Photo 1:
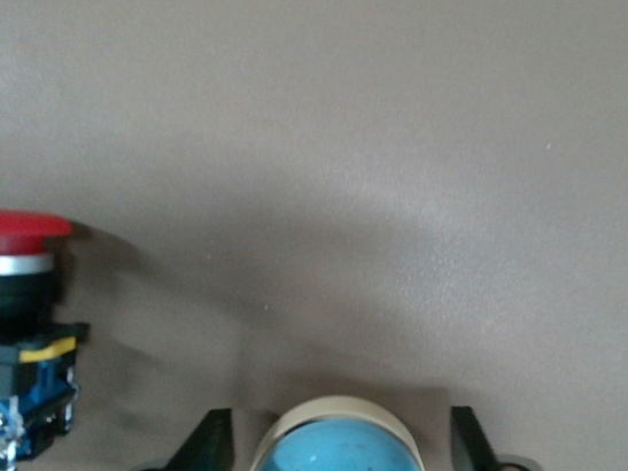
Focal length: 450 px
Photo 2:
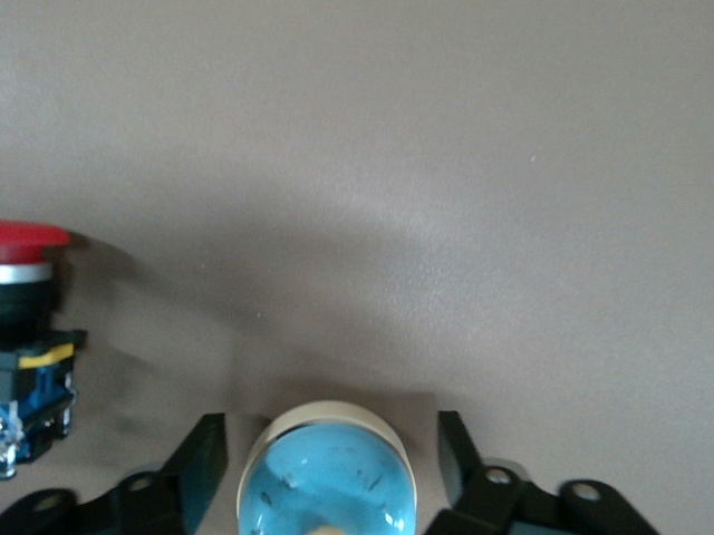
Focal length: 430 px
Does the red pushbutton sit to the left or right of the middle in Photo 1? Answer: Left
